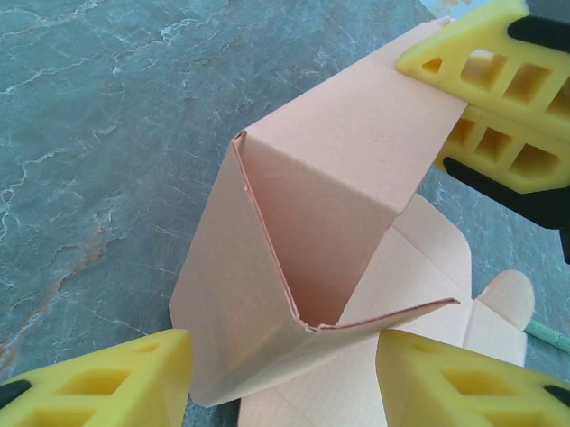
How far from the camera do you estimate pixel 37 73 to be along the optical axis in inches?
6.73

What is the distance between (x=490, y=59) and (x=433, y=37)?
0.069 feet

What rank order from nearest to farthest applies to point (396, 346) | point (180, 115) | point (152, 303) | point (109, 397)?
point (109, 397)
point (396, 346)
point (152, 303)
point (180, 115)

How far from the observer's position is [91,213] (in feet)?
0.501

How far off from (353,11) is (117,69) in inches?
11.89

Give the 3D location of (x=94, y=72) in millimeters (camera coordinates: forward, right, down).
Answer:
(187, -102, -76)

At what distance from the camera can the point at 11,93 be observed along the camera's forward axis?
6.28 inches

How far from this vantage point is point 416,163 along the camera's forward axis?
83 mm

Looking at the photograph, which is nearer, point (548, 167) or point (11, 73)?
point (548, 167)

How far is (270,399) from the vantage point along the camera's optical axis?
153mm

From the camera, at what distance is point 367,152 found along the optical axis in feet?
0.276

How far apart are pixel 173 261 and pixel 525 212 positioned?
0.138 metres

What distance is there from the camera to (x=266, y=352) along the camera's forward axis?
84mm

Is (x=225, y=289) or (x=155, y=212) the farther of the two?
(x=155, y=212)

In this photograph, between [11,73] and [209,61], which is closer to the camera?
[11,73]

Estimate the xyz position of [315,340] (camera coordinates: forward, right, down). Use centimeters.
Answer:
(7.6, 0.6, 2.7)

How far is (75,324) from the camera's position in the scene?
13.1 cm

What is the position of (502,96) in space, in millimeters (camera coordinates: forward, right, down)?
(101, 62, -33)

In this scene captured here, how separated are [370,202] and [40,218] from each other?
13.5 centimetres

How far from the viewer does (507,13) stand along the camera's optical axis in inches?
3.62

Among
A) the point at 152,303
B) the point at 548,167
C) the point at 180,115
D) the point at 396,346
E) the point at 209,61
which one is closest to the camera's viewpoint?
the point at 396,346

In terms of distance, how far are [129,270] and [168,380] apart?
0.086 meters

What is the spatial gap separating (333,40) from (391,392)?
33.2 centimetres
